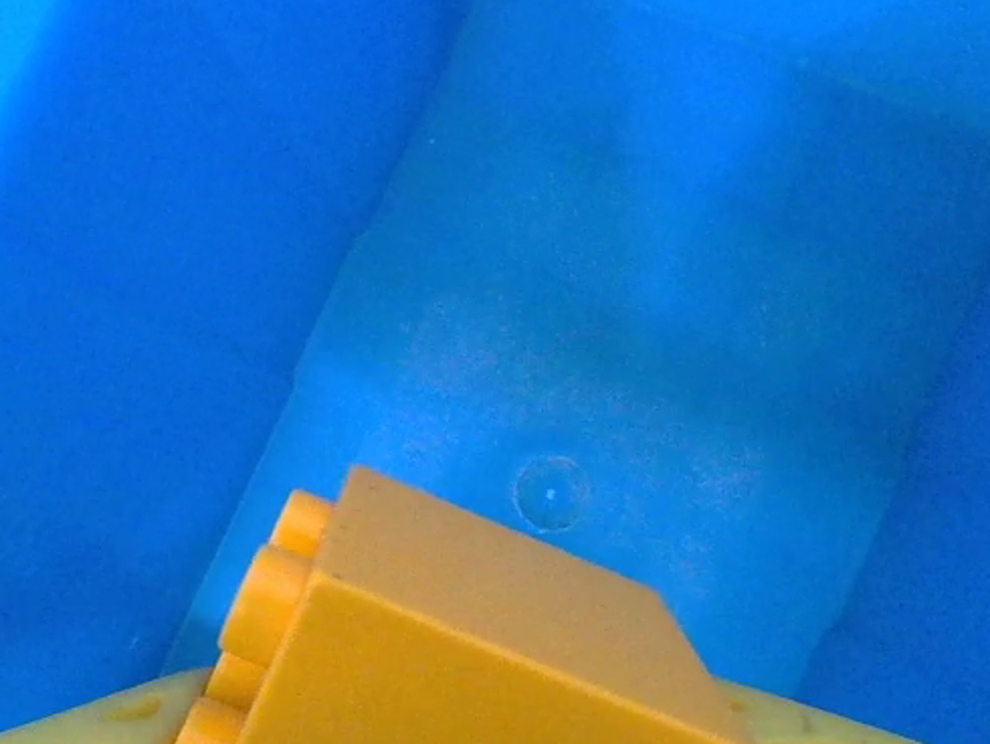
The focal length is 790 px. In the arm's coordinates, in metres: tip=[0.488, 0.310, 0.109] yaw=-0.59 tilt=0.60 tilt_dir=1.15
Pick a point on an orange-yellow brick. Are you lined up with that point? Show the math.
Orange-yellow brick: pixel (479, 670)
Going straight down, the gripper lands at: (429, 706)
Gap right in the image ≈ 0.008 m
Gap up in the image ≈ 0.009 m
Image right, in the arm's axes = (cos(yaw), sin(yaw)) = (cos(-0.59), sin(-0.59)) = (0.831, -0.556)
Image up, in the arm's axes = (-sin(yaw), cos(yaw)) = (0.556, 0.831)
Move = gap right * image right + gap up * image up = 0.008 * (0.831, -0.556) + 0.009 * (0.556, 0.831) = (0.012, 0.003) m
New position = tip + move = (0.488, 0.310) + (0.012, 0.003) = (0.500, 0.313) m
Distance to move = sqrt(0.012^2 + 0.003^2) = 0.012 m
Lined up (within 0.02 m)? 0.012 < 0.02, so yes
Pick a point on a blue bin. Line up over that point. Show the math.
Blue bin: pixel (681, 306)
Going straight down, the gripper lands at: (429, 706)
Gap right in the image ≈ 0.049 m
Gap up in the image ≈ 0.067 m
Image right, in the arm's axes = (cos(yaw), sin(yaw)) = (cos(-0.59), sin(-0.59)) = (0.831, -0.556)
Image up, in the arm's axes = (-sin(yaw), cos(yaw)) = (0.556, 0.831)
Move = gap right * image right + gap up * image up = 0.049 * (0.831, -0.556) + 0.067 * (0.556, 0.831) = (0.078, 0.028) m
New position = tip + move = (0.488, 0.310) + (0.078, 0.028) = (0.566, 0.338) m
Distance to move = sqrt(0.078^2 + 0.028^2) = 0.083 m
Lined up to begin with (within 0.02 m)? 0.083 >= 0.02, so no
